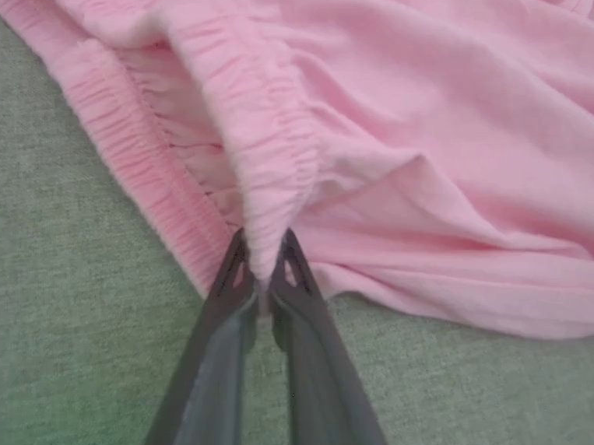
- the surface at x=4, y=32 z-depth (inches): 4.7
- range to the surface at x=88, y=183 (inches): 4.2
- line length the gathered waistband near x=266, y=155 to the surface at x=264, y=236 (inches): 0.8
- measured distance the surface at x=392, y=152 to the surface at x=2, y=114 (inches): 4.7
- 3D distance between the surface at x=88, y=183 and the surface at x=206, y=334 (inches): 2.7
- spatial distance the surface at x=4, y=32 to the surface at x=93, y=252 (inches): 3.6
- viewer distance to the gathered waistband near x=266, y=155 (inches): 3.6
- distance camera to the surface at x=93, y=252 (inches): 4.0
